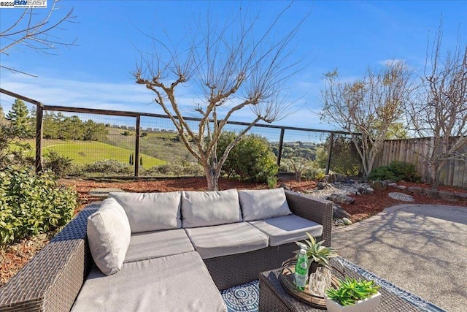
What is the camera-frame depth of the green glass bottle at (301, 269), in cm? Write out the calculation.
Edge pixels: (302, 248), (300, 289)
True span across the view ≈ 26.8 cm
Span in the image = √((302 - 300)² + (289 - 248)²) = 41 px
Focal length ≈ 220 px
Distance from the camera = focal length × true span / span in the image = 220 × 26.8 / 41 = 143.8 cm
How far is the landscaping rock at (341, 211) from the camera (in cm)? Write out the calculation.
Edge pixels: (332, 215), (350, 215)
True span across the view ≈ 31.4 cm
Span in the image = 350 - 332 = 18 px
Distance from the camera = focal length × true span / span in the image = 220 × 31.4 / 18 = 383.8 cm
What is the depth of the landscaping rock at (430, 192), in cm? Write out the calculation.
Edge pixels: (423, 190), (438, 193)
True span across the view ≈ 39.9 cm
Span in the image = √((438 - 423)² + (193 - 190)²) = 15 px
Distance from the camera = focal length × true span / span in the image = 220 × 39.9 / 15 = 585.2 cm
